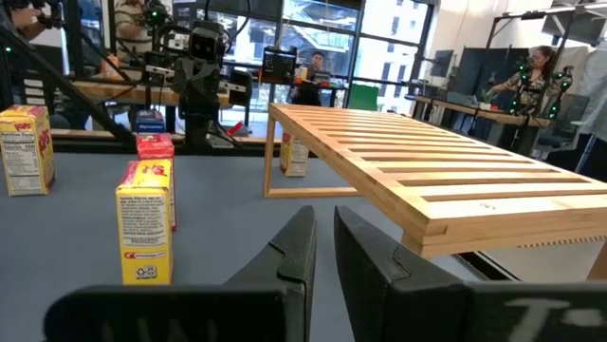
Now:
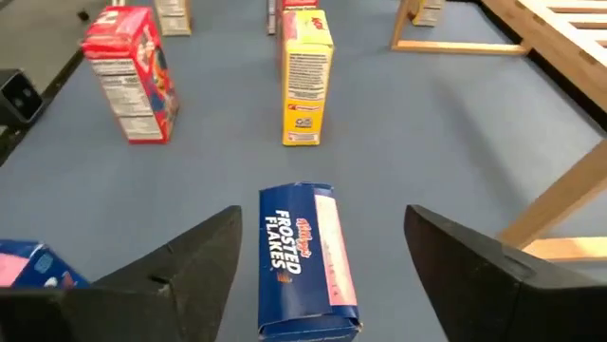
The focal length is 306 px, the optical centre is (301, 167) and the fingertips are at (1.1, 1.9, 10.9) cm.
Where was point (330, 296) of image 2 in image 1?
out of view
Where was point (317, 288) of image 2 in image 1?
out of view
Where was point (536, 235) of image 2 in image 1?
out of view
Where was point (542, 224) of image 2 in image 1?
out of view
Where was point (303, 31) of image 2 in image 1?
[139, 176]
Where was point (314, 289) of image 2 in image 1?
out of view
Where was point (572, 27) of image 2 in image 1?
[362, 159]
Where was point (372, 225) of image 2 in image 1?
out of view
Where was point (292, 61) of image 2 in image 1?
[124, 205]
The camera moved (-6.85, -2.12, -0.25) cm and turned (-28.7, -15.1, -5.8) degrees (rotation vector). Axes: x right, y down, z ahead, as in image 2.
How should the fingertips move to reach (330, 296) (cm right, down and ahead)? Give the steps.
Match in image 1: out of view, so can't triangulate
Depth by eye: about 12.1 cm
Right of the camera = (x - centre x) * depth / focal length = (330 - 301) * 12.1 / 306 = 1.1 cm
Down from the camera = (y - centre y) * depth / focal length = (296 - 167) * 12.1 / 306 = 5.1 cm
Offset = (right, down, depth) - fingertips = (1.1, 5.1, 12.1) - (1.1, 1.9, 10.9) = (0.0, 3.2, 1.2) cm
Would the fingertips close on that exact spot? no
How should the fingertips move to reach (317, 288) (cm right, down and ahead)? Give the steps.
Match in image 1: out of view, so can't triangulate
Depth by eye: about 12.2 cm
Right of the camera = (x - centre x) * depth / focal length = (317 - 301) * 12.2 / 306 = 0.6 cm
Down from the camera = (y - centre y) * depth / focal length = (288 - 167) * 12.2 / 306 = 4.8 cm
Offset = (right, down, depth) - fingertips = (0.6, 4.8, 12.2) - (1.1, 1.9, 10.9) = (-0.5, 2.9, 1.3) cm
Would the fingertips close on that exact spot? no
